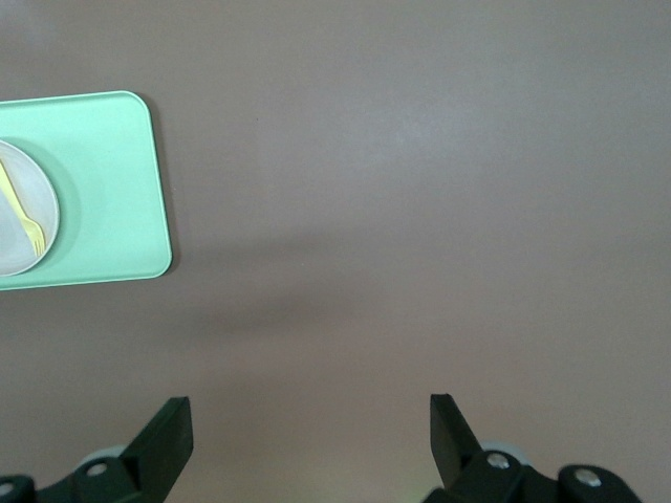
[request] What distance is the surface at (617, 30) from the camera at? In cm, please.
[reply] Somewhere near 53.4 cm.
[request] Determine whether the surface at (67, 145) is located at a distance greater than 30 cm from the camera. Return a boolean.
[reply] true
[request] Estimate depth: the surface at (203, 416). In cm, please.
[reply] Close to 64.9 cm.
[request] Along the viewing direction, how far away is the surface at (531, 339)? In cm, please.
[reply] Roughly 61.5 cm.
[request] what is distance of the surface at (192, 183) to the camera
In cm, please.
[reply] The surface at (192, 183) sits about 58.3 cm away.
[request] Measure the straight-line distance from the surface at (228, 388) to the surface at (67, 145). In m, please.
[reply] About 0.430 m, straight-line.
